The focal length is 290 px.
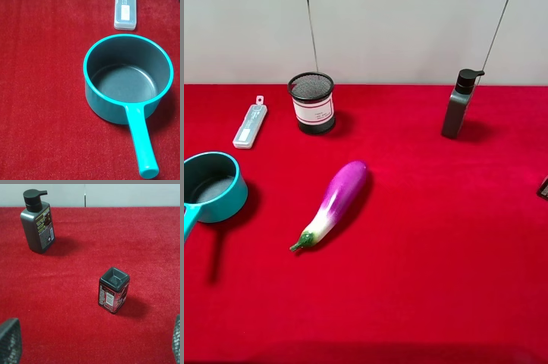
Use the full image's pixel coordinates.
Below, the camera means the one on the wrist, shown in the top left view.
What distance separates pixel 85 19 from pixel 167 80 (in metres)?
0.20

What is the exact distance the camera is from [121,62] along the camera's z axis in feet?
1.44

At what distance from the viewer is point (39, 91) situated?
414mm

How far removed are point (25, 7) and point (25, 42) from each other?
0.09 metres

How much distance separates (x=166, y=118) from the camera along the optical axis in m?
0.40

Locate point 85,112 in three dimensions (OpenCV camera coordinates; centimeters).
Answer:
(-0.7, 3.1, 39.8)

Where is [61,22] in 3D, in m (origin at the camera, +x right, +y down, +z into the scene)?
(-0.048, -0.116, 0.495)

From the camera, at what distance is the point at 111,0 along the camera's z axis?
53.1cm

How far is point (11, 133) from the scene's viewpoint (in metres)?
0.38

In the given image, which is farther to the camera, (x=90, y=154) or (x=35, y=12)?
(x=35, y=12)

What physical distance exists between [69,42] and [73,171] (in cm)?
21.3

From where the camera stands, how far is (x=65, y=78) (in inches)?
16.89

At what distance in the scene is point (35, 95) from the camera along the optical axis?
40.9 cm

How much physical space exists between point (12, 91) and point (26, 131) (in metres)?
0.07

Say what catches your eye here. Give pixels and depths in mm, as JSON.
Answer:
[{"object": "red bench", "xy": [19, 98], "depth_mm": 405}, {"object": "teal saucepan", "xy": [109, 109], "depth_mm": 356}]

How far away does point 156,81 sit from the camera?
41.0cm

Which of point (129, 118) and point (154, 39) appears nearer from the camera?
point (129, 118)
